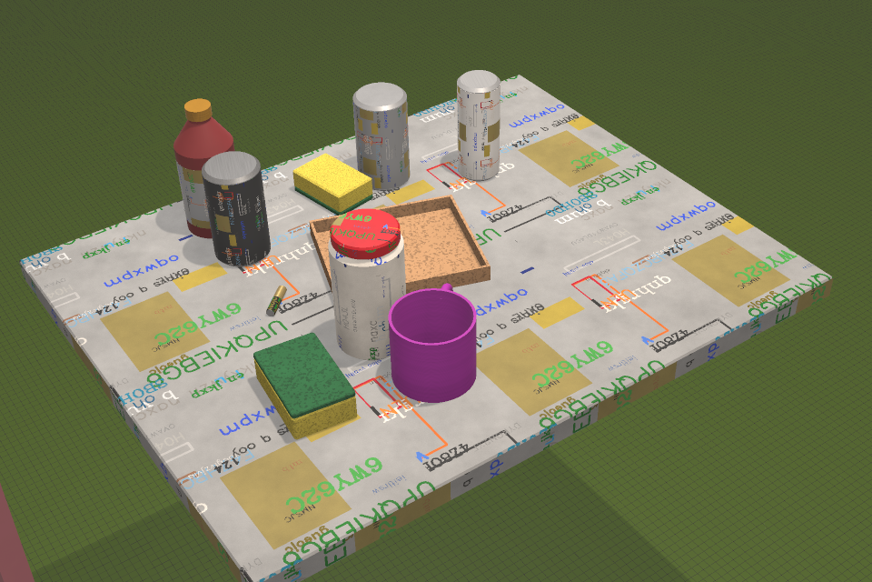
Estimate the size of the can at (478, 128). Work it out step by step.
Real size ≈ 13.9 cm
Edge pixels: (478, 70), (478, 180)
Size in pixels = 180 - 70 = 110 px
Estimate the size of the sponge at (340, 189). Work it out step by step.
Real size ≈ 9.5 cm
Edge pixels: (300, 167), (364, 202)
Size in pixels = sqrt((364 - 300)^2 + (202 - 167)^2) = 73 px
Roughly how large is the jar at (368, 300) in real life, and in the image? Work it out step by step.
Real size ≈ 16.0 cm
Edge pixels: (364, 208), (371, 359)
Size in pixels = sqrt((371 - 364)^2 + (359 - 208)^2) = 151 px
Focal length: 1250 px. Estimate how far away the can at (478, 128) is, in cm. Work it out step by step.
Depth = focal length * real size / size in pixels = 1250 * 13.9 / 110 = 158.0 cm
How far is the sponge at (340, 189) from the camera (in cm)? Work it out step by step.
Depth = focal length * real size / size in pixels = 1250 * 9.5 / 73 = 162.7 cm
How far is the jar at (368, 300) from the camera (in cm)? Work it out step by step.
Depth = focal length * real size / size in pixels = 1250 * 16.0 / 151 = 132.5 cm
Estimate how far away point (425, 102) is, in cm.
326.5
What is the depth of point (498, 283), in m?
1.423
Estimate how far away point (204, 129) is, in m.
1.428
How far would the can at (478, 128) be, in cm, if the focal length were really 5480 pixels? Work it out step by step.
Depth = focal length * real size / size in pixels = 5480 * 13.9 / 110 = 692.5 cm
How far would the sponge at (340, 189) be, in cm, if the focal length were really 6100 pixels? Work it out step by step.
Depth = focal length * real size / size in pixels = 6100 * 9.5 / 73 = 793.8 cm
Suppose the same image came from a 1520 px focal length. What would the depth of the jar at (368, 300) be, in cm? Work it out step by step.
Depth = focal length * real size / size in pixels = 1520 * 16.0 / 151 = 161.1 cm
